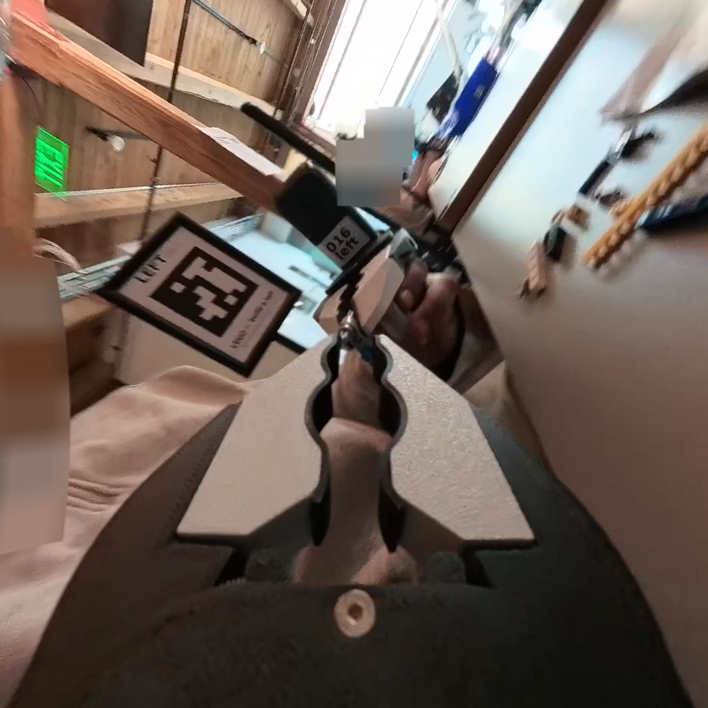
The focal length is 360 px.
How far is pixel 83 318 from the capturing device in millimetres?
3799

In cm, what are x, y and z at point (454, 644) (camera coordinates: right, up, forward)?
(1.3, -3.8, 4.5)

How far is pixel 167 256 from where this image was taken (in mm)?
728

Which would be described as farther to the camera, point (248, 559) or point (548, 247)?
point (548, 247)

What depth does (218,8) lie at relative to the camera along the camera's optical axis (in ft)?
12.668

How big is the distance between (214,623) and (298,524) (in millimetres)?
23

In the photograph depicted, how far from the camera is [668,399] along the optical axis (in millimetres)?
136

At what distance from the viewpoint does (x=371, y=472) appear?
26.4 cm

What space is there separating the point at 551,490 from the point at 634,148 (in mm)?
302

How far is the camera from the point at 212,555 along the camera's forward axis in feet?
0.196

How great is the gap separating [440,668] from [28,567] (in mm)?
279

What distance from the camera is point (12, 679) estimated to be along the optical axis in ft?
0.545

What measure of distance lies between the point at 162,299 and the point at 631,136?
71.7 centimetres

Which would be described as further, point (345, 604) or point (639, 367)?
point (639, 367)

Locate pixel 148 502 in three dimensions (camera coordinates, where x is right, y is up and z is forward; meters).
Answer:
(-0.040, -0.029, 0.068)

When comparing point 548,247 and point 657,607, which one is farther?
point 548,247

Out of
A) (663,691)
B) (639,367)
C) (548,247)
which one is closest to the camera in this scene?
(663,691)

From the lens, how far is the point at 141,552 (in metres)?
0.060

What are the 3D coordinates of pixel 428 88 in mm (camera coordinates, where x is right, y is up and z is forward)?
(1046, 3682, 5116)

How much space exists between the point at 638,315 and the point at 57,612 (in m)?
0.225

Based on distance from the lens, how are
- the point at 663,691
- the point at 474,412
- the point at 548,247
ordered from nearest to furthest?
1. the point at 663,691
2. the point at 474,412
3. the point at 548,247

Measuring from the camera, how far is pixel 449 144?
2.099 m

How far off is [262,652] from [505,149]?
0.832 m
